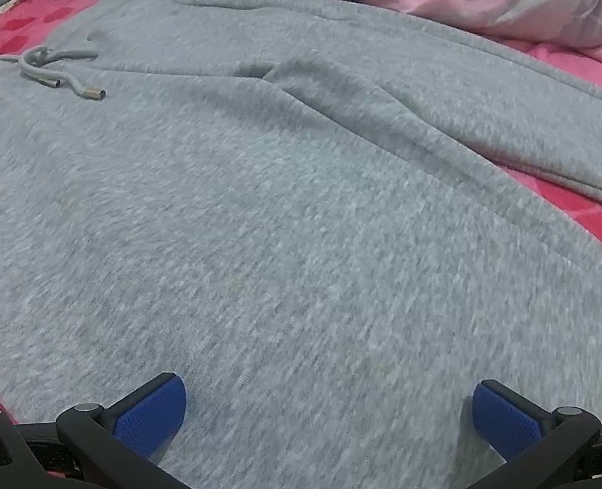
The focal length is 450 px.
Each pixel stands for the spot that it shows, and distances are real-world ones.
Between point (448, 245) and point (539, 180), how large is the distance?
4.04 inches

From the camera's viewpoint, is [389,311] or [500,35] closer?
[389,311]

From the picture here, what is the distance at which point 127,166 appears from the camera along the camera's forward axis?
0.731ft

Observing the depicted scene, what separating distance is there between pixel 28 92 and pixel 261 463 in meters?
0.310

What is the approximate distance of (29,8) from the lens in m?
0.491

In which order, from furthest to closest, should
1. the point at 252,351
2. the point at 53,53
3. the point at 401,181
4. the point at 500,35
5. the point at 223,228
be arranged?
1. the point at 500,35
2. the point at 53,53
3. the point at 401,181
4. the point at 223,228
5. the point at 252,351

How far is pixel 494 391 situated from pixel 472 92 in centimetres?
23.7

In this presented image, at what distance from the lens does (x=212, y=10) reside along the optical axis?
0.404 metres

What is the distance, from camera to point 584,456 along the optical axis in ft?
0.240

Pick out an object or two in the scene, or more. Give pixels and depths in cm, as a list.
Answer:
- drawstring (58, 73): 29.5 cm

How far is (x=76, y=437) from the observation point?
78 mm

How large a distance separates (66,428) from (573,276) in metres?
0.206

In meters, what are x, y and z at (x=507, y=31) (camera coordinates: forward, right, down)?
(0.393, 0.208, -0.226)

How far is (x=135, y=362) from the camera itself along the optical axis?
14.6 centimetres

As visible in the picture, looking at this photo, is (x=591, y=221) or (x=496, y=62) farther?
(x=496, y=62)

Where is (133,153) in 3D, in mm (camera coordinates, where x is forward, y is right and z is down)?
(234, -93, -51)

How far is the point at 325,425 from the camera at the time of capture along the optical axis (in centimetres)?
13.8

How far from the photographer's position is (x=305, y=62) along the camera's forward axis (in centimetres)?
25.5
